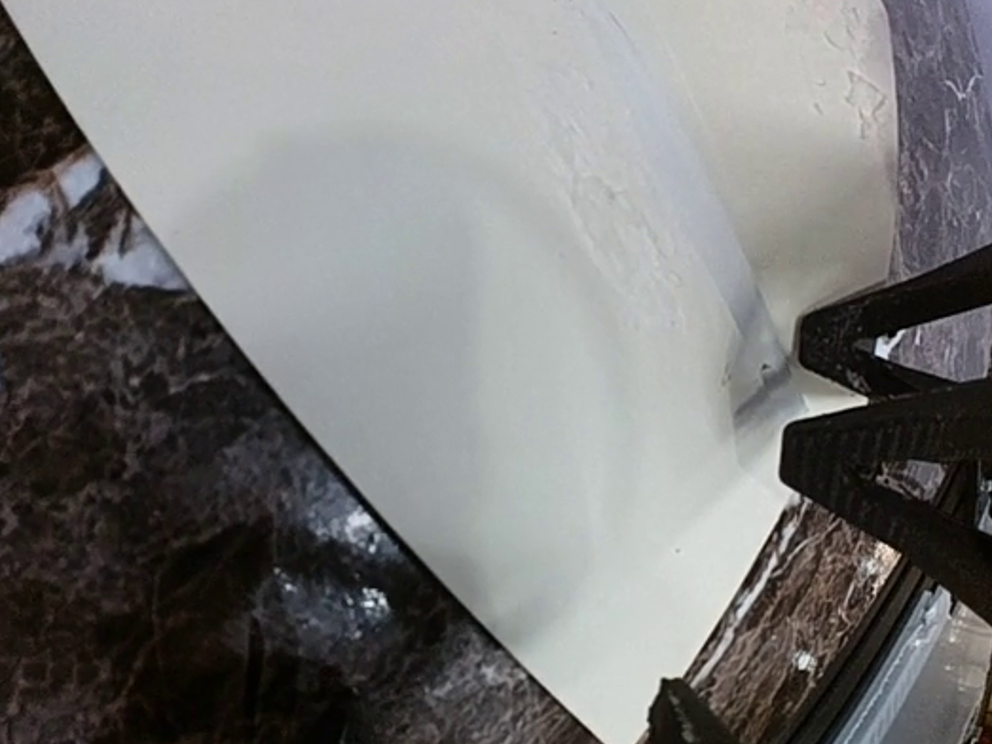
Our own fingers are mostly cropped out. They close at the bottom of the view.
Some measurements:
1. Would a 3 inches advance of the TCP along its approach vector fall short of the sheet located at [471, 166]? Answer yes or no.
no
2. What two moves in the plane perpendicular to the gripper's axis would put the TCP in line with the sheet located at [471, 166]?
left 0.3 inches, up 3.0 inches
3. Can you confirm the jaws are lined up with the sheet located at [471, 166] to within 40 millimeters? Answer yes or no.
no
